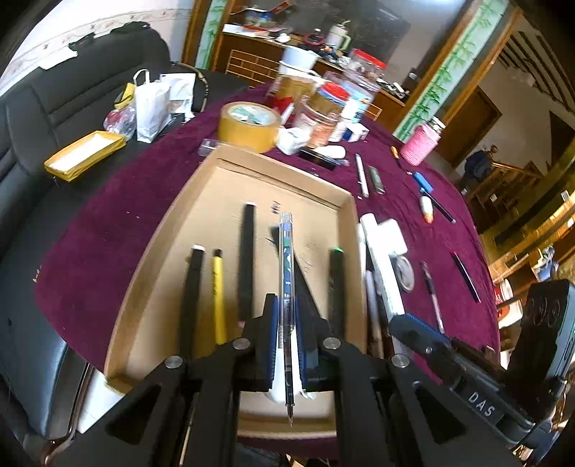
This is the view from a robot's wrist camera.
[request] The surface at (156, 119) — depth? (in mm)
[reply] Roughly 642 mm.
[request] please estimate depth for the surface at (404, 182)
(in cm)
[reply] That's 49.9 cm.
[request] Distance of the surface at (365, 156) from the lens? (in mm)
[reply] I'd say 486 mm.
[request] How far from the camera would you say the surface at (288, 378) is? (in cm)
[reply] Looks like 9.9 cm.
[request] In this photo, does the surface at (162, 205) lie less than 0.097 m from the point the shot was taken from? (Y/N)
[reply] N
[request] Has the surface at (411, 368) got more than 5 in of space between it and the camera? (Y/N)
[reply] N
